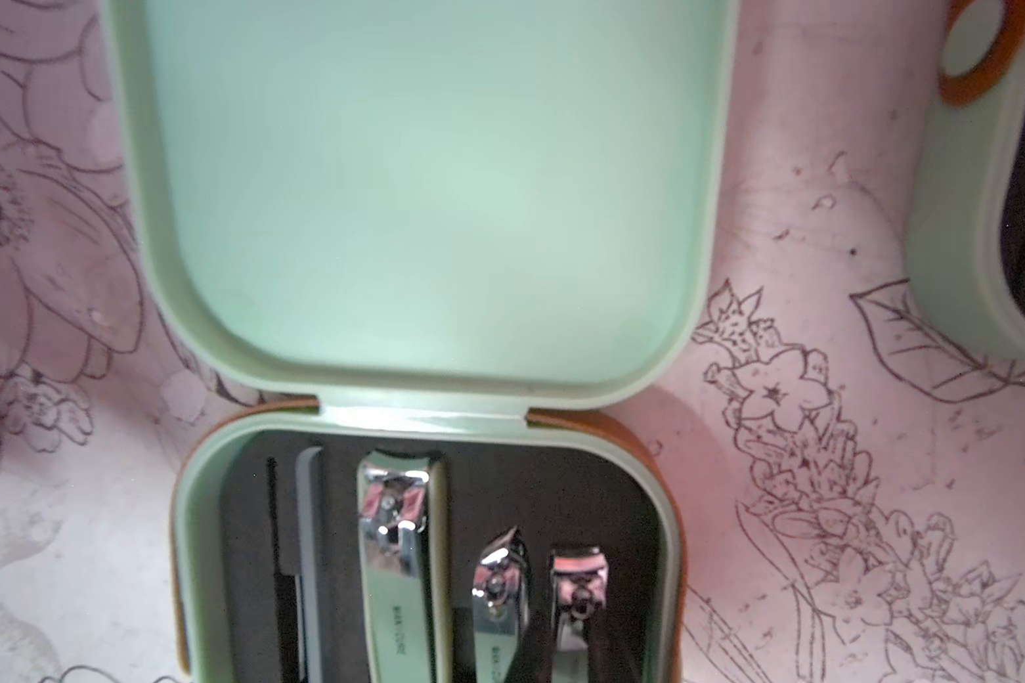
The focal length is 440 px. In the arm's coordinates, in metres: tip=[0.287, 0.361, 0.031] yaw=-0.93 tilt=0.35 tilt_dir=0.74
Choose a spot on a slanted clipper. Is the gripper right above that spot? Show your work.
Slanted clipper: at (495, 600)
Spot straight below the gripper: (571, 620)
Offset right in the picture ~ -0.017 m
Offset up in the picture ~ 0.005 m
Picture right, in the arm's axes = (cos(yaw), sin(yaw)) = (cos(-0.93), sin(-0.93)) = (0.598, -0.802)
Picture up, in the arm's axes = (-sin(yaw), cos(yaw)) = (0.802, 0.598)
Move = offset right * picture right + offset up * picture up = -0.017 * (0.598, -0.802) + 0.005 * (0.802, 0.598) = (-0.006, 0.017) m
Goal = tip + move = (0.287, 0.361) + (-0.006, 0.017) = (0.281, 0.378) m
Length of the move = sqrt((-0.006)**2 + 0.017**2) = 0.018 m
Lined up (within 0.02 m)? 0.018 < 0.02, so yes
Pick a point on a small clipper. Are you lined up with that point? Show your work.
Small clipper: at (579, 572)
Spot straight below the gripper: (571, 620)
Offset right in the picture ~ 0.002 m
Offset up in the picture ~ 0.011 m
Picture right, in the arm's axes = (cos(yaw), sin(yaw)) = (cos(-0.93), sin(-0.93)) = (0.598, -0.802)
Picture up, in the arm's axes = (-sin(yaw), cos(yaw)) = (0.802, 0.598)
Move = offset right * picture right + offset up * picture up = 0.002 * (0.598, -0.802) + 0.011 * (0.802, 0.598) = (0.010, 0.005) m
Goal = tip + move = (0.287, 0.361) + (0.010, 0.005) = (0.297, 0.366) m
Length of the move = sqrt(0.010**2 + 0.005**2) = 0.011 m
Lined up (within 0.02 m)? 0.011 < 0.02, so yes
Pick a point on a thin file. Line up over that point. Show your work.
Thin file: at (313, 579)
Spot straight below the gripper: (571, 620)
Offset right in the picture ~ -0.060 m
Offset up in the picture ~ 0.008 m
Picture right, in the arm's axes = (cos(yaw), sin(yaw)) = (cos(-0.93), sin(-0.93)) = (0.598, -0.802)
Picture up, in the arm's axes = (-sin(yaw), cos(yaw)) = (0.802, 0.598)
Move = offset right * picture right + offset up * picture up = -0.060 * (0.598, -0.802) + 0.008 * (0.802, 0.598) = (-0.029, 0.053) m
Goal = tip + move = (0.287, 0.361) + (-0.029, 0.053) = (0.258, 0.414) m
Length of the move = sqrt((-0.029)**2 + 0.053**2) = 0.060 m
Lined up to begin with (within 0.02 m)? 0.060 >= 0.02, so no
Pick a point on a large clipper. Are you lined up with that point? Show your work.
Large clipper: at (400, 614)
Spot straight below the gripper: (571, 620)
Offset right in the picture ~ -0.038 m
Offset up in the picture ~ 0.003 m
Picture right, in the arm's axes = (cos(yaw), sin(yaw)) = (cos(-0.93), sin(-0.93)) = (0.598, -0.802)
Picture up, in the arm's axes = (-sin(yaw), cos(yaw)) = (0.802, 0.598)
Move = offset right * picture right + offset up * picture up = -0.038 * (0.598, -0.802) + 0.003 * (0.802, 0.598) = (-0.020, 0.032) m
Goal = tip + move = (0.287, 0.361) + (-0.020, 0.032) = (0.267, 0.393) m
Length of the move = sqrt((-0.020)**2 + 0.032**2) = 0.038 m
Lined up (within 0.02 m)? 0.038 >= 0.02, so no
